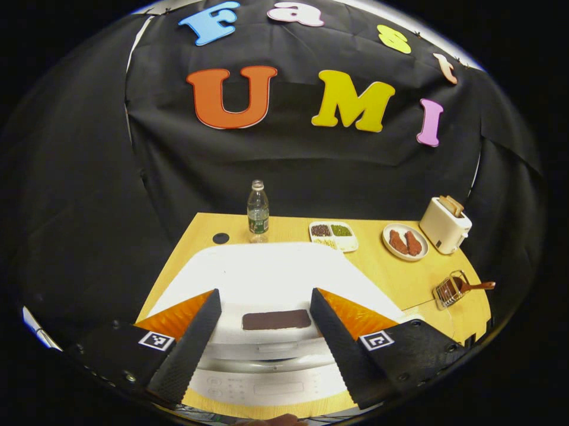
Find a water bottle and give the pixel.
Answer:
(257, 210)

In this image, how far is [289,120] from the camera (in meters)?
0.657

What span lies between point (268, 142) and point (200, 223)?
0.456m

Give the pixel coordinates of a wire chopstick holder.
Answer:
(449, 290)

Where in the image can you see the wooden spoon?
(485, 286)

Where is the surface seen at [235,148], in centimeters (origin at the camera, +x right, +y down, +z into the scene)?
(-19.1, -29.5, 69.4)

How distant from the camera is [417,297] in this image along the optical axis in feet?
1.329

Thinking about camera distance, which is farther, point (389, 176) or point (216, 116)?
point (389, 176)

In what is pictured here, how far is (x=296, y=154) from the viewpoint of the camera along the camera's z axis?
74.7cm

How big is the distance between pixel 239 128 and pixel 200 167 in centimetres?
24.6

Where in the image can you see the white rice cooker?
(273, 272)

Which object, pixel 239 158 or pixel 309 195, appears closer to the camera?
pixel 239 158

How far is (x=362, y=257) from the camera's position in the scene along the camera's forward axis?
22.29 inches

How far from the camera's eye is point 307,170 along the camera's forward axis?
799 millimetres

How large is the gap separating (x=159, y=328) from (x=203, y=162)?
0.755 m

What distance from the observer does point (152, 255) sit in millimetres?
784

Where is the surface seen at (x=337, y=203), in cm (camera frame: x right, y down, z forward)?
(26.8, -5.6, 92.7)

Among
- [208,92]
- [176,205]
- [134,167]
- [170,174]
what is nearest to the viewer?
[208,92]

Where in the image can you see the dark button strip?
[276, 320]

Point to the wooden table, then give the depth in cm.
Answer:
[403, 278], 47.7 cm

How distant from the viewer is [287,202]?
883mm

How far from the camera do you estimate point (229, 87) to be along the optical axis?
1.747 feet

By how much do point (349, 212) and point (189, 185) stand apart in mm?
815
